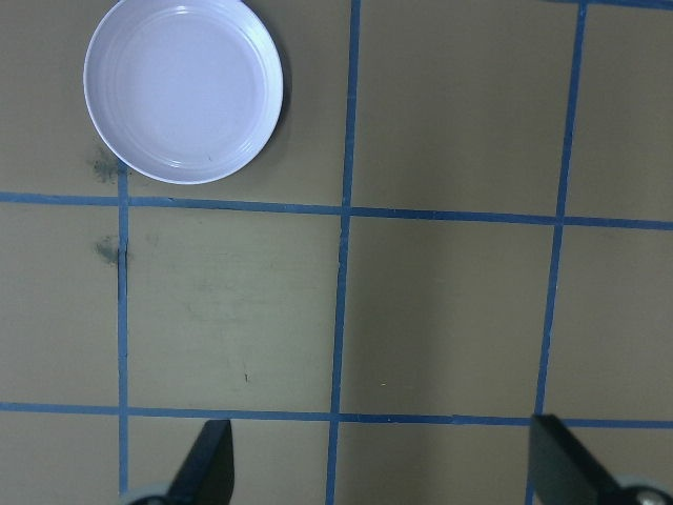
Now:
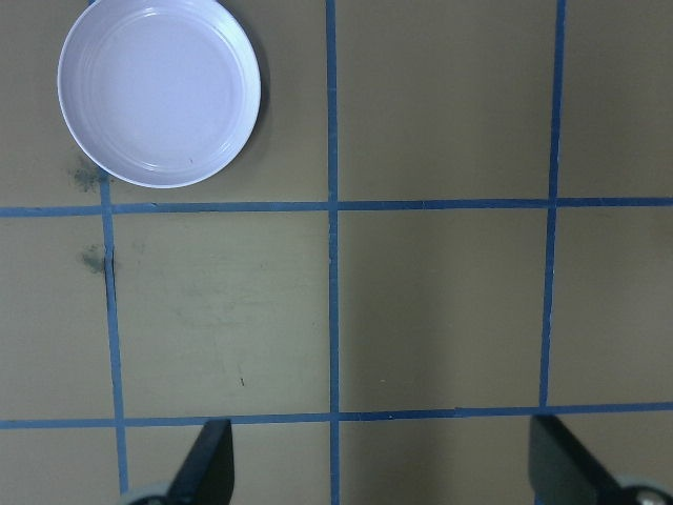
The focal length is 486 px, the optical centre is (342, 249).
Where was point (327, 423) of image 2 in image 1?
[327, 423]
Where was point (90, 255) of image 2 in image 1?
[105, 245]
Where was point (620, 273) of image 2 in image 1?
[621, 292]
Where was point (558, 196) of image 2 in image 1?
[566, 214]
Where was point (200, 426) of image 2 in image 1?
[202, 422]
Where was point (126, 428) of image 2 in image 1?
[129, 417]
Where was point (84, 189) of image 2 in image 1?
[102, 180]
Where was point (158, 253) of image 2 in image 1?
[171, 247]
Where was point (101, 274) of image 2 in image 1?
[114, 264]
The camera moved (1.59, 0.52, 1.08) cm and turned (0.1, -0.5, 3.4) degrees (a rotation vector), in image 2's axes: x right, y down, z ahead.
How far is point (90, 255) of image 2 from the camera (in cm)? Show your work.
Same point in image 1: (105, 245)
Lens distortion: small
Corrected for the turn = (105, 245) rotated by (-0.1, 0.5, -3.4) degrees = (110, 260)
Shift in x = 110 − 90 = 20 px
Pixels from centre = 110 − 342 = -232 px
Depth = (focal length × move right − pixels from centre × move ahead) ÷ shift = (486 × 1.59 − (-232) × 1.08) ÷ 20 = (772.74 − (-250.56)) ÷ 20 = 1023.3 ÷ 20 = 51.2 cm
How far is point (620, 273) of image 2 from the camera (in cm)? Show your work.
Same point in image 1: (621, 292)
Lens distortion: small
Corrected for the turn = (621, 292) rotated by (-0.1, 0.5, -3.4) degrees = (629, 276)
Shift in x = 629 − 620 = 9 px, too small to triangulate
Estimated depth ≈ 54.5 cm
